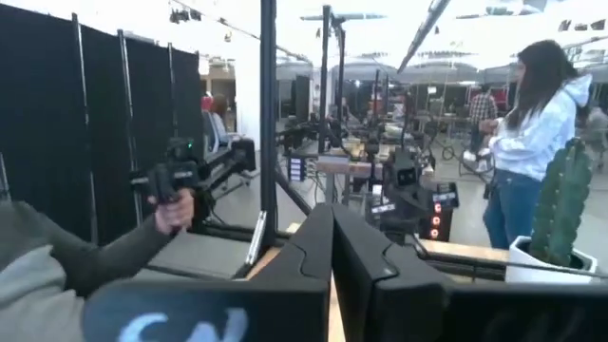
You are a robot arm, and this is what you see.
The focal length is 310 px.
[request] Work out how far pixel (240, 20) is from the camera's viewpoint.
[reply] 354.5 cm
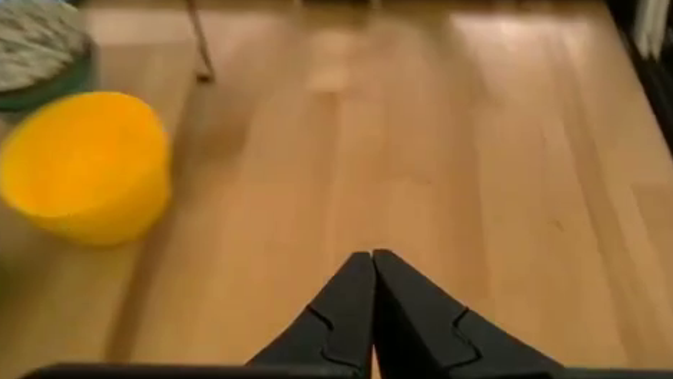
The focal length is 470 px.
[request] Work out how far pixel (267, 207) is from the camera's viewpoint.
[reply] 44.6 cm
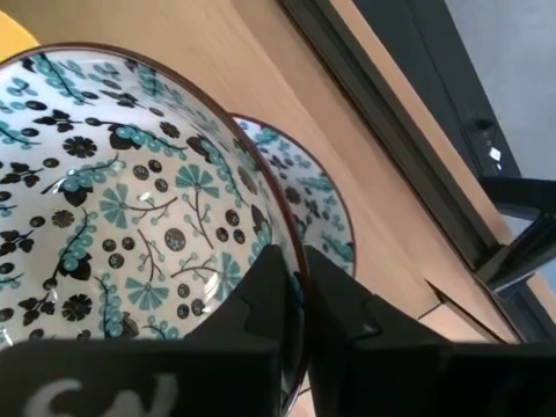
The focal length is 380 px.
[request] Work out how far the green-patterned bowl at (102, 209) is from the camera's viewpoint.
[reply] 15.5 cm
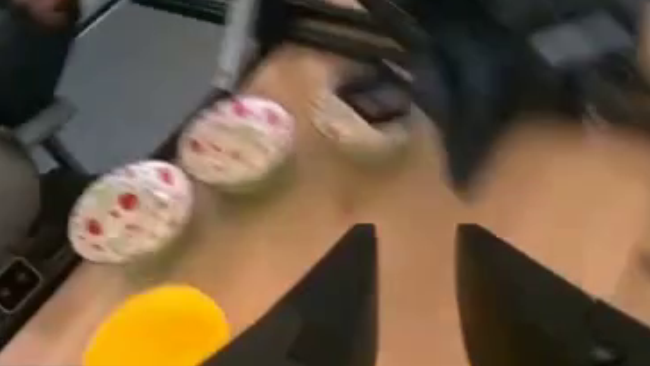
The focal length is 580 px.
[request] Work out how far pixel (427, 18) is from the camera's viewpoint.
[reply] 32.1 cm
